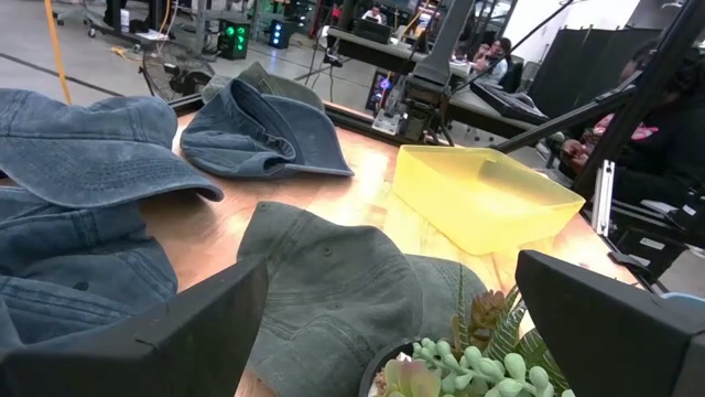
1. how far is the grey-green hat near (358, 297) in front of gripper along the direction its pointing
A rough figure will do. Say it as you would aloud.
Eleven centimetres
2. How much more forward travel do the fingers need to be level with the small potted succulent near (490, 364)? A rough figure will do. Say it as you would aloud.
Two centimetres
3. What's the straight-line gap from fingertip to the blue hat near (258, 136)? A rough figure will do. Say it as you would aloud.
Forty-two centimetres
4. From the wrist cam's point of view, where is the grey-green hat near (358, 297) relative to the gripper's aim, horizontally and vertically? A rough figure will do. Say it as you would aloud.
Left by one centimetre, down by nine centimetres
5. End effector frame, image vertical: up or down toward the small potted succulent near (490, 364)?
Down
